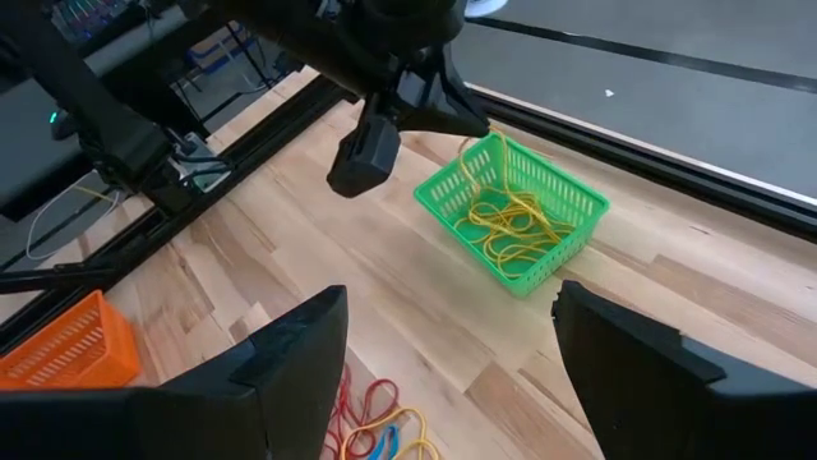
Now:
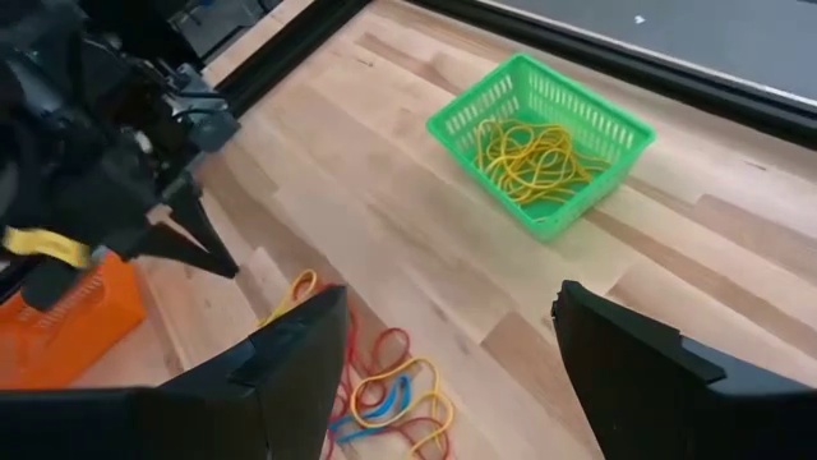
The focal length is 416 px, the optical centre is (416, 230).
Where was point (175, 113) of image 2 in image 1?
[182, 177]
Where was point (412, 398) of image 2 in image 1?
[400, 446]
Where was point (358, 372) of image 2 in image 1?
[348, 423]
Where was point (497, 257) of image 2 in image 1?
[478, 312]
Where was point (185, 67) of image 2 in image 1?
[192, 135]
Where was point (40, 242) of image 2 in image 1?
moved
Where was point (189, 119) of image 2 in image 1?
[193, 183]
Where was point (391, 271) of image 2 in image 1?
[380, 325]
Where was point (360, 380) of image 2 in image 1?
[350, 430]
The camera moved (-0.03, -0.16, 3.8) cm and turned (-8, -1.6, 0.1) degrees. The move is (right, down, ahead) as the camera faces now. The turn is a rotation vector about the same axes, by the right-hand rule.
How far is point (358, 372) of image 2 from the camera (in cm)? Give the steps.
Match in image 1: (348, 423)
Lens distortion: small
Without the rotation = (348, 423) rotated by (8, 1.6, -0.1) degrees = (363, 356)
Parallax in y = 356 - 372 = -16 px
Pixels from centre = 356 - 230 = 126 px
Depth = (focal length * move down - pixels from centre * move ahead) / parallax = (416 * (-0.16) - 126 * 3.8) / (-16) = (-66.56 - 478.8) / (-16) = -545.36 / (-16) = 34.1 cm
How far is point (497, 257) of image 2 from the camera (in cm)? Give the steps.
Match in image 1: (478, 312)
Lens distortion: small
Without the rotation = (478, 312) rotated by (8, 1.6, -0.1) degrees = (489, 253)
Parallax in x = 489 - 497 = -8 px, too small to triangulate
Depth ~ 35.1 cm
